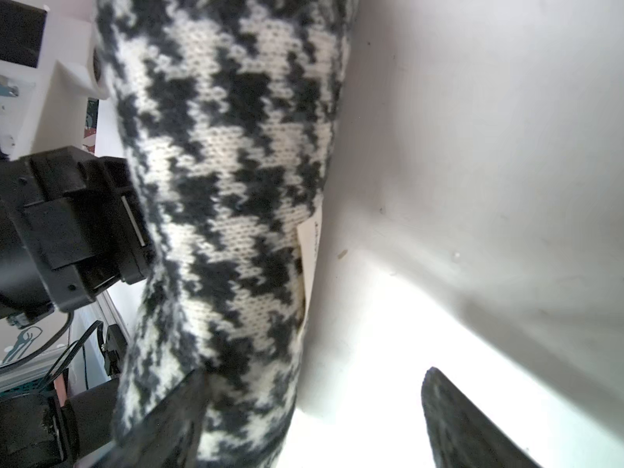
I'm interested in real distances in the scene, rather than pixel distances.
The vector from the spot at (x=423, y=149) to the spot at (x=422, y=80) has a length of three centimetres.
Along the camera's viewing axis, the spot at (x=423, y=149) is eleven centimetres out.
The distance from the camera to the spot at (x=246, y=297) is nine centimetres.
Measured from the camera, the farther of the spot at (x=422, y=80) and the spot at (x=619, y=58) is the spot at (x=422, y=80).
